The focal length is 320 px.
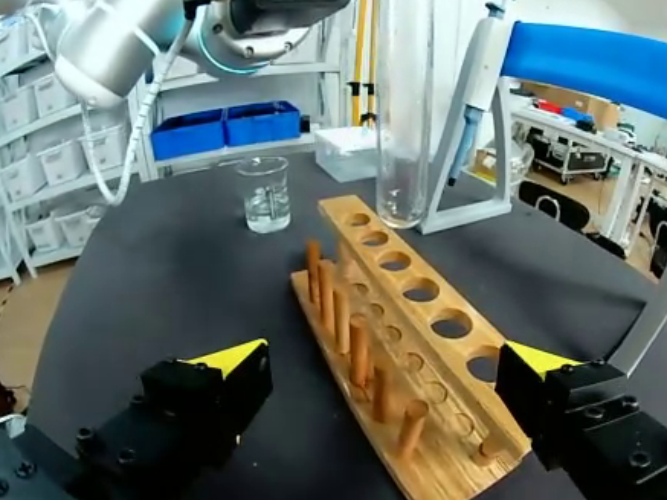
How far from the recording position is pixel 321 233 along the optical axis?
399 mm

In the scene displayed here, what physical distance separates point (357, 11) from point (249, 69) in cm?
161.7

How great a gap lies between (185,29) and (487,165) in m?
2.206

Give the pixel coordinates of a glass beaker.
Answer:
[264, 194]

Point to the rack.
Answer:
(418, 290)

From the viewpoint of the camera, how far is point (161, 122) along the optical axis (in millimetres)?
1829

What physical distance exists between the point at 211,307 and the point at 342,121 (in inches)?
67.39

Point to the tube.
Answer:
(405, 60)

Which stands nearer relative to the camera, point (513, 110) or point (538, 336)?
point (538, 336)

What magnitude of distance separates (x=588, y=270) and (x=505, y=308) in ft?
0.485

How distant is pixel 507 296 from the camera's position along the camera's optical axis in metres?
0.281

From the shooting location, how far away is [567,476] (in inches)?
4.96

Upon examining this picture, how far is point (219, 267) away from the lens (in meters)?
0.348

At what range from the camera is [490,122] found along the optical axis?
9.130ft

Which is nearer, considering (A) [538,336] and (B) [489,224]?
(A) [538,336]

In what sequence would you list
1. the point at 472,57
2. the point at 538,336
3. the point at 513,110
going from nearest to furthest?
the point at 538,336
the point at 472,57
the point at 513,110

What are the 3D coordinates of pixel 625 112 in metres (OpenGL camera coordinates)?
(4.809, 2.322, -3.354)

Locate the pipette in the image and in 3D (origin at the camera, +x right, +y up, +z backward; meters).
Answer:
[480,60], at (0.139, 0.189, -0.254)

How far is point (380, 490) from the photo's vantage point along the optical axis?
15.0 cm

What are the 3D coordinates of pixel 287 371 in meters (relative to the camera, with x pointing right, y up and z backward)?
(-0.037, -0.092, -0.232)

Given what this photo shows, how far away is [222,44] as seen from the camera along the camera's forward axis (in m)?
0.213
